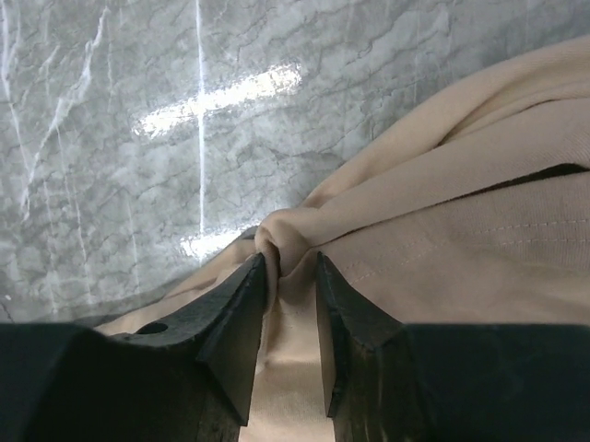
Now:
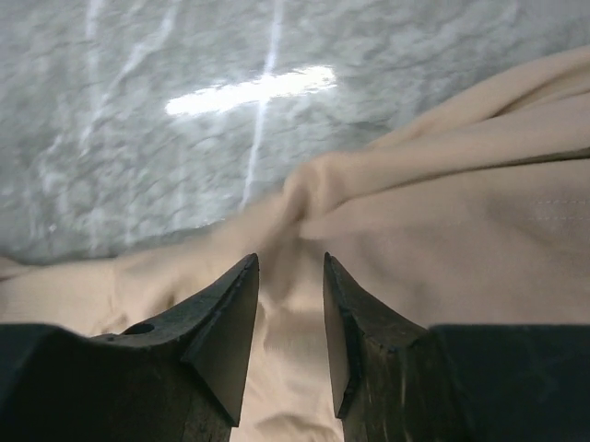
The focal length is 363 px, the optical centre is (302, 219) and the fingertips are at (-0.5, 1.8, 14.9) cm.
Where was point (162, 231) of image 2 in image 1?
[124, 287]
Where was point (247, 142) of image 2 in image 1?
[193, 186]
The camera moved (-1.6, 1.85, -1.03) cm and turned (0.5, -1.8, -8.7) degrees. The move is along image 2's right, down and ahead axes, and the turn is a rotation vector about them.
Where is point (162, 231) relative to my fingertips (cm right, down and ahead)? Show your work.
Match in image 1: (124, 287)
Lens distortion: small
With the camera's turn undone = (124, 287) rotated by (-0.5, 1.8, 8.7) degrees = (129, 263)
Parallax in x = 129 - 162 = -33 px
Pixels from centre = 129 - 302 = -173 px
Depth = (focal length * move right - pixels from centre * move ahead) / parallax = (363 * (-1.6) - (-173) * (-1.03)) / (-33) = (-580.8 - 178.19) / (-33) = -758.99 / (-33) = 23.0 cm
Right of the camera = (x - centre x) * depth / focal length = (162 - 302) * 23.0 / 363 = -8.9 cm
Down from the camera = (y - centre y) * depth / focal length = (231 - 219) * 23.0 / 363 = 0.8 cm
Offset = (right, down, depth) - fingertips = (-8.9, 0.8, 23.0) - (-0.5, 1.8, 14.9) = (-8.4, -1.0, 8.1) cm
Is that point where the fingertips would close? no
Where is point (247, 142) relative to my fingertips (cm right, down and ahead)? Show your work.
Match in image 1: (193, 186)
Lens distortion: small
With the camera's turn undone = (193, 186) rotated by (-0.5, 1.8, 8.7) degrees = (211, 174)
Parallax in x = 211 - 247 = -36 px
Pixels from centre = 211 - 302 = -91 px
Depth = (focal length * move right - pixels from centre * move ahead) / parallax = (363 * (-1.6) - (-91) * (-1.03)) / (-36) = (-580.8 - 93.73) / (-36) = -674.53 / (-36) = 18.7 cm
Right of the camera = (x - centre x) * depth / focal length = (247 - 302) * 18.7 / 363 = -2.8 cm
Down from the camera = (y - centre y) * depth / focal length = (142 - 219) * 18.7 / 363 = -4.0 cm
Offset = (right, down, depth) - fingertips = (-2.8, -4.0, 18.7) - (-0.5, 1.8, 14.9) = (-2.3, -5.8, 3.8) cm
Is that point where the fingertips would close? no
